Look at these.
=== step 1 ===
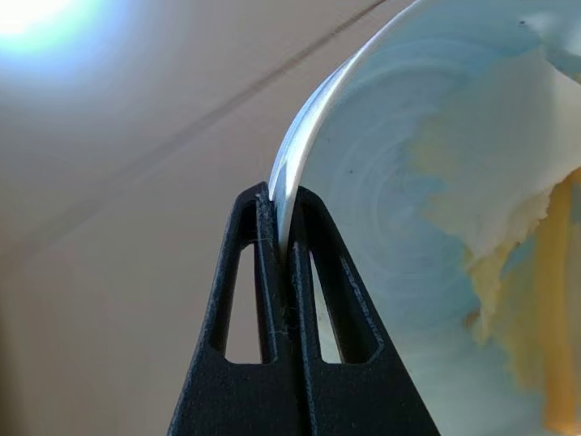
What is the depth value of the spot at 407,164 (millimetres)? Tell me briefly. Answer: That's 173mm.
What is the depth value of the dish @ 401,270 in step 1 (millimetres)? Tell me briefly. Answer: Estimated at 180mm.
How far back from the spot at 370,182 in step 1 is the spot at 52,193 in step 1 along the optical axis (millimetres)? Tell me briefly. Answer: by 253mm
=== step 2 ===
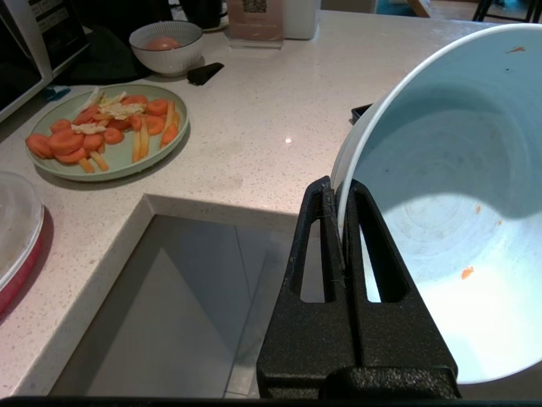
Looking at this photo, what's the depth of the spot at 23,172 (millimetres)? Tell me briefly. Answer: The spot at 23,172 sits about 469mm away.
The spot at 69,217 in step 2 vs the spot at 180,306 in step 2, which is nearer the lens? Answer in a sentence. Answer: It looks like the spot at 69,217 in step 2 is nearer.
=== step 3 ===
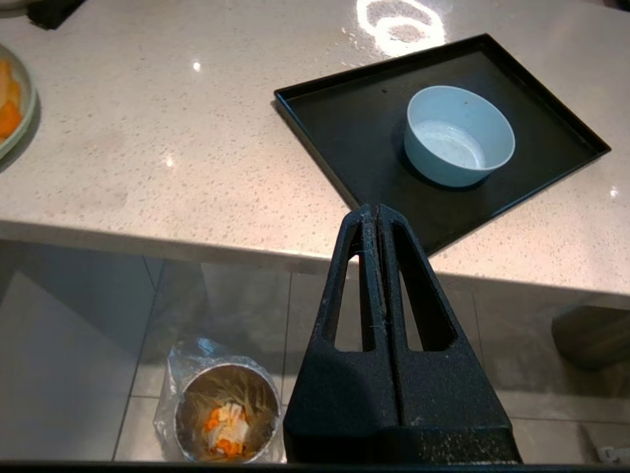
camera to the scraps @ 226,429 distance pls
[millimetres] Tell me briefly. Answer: Estimated at 977mm.
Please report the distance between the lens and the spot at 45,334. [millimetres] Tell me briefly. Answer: Its depth is about 532mm.
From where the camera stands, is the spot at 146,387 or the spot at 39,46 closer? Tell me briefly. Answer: The nearer one is the spot at 39,46.
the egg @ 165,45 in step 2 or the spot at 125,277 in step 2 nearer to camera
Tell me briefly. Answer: Going with the spot at 125,277 in step 2.
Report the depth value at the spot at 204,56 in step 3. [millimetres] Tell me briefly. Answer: Roughly 493mm from the viewpoint.
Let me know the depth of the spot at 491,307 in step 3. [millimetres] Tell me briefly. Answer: About 1327mm.
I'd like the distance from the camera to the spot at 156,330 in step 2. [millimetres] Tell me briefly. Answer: Maybe 544mm.
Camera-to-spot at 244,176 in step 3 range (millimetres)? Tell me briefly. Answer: 419mm.
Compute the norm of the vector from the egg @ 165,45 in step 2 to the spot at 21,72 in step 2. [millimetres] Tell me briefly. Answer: Somewhere around 199mm.
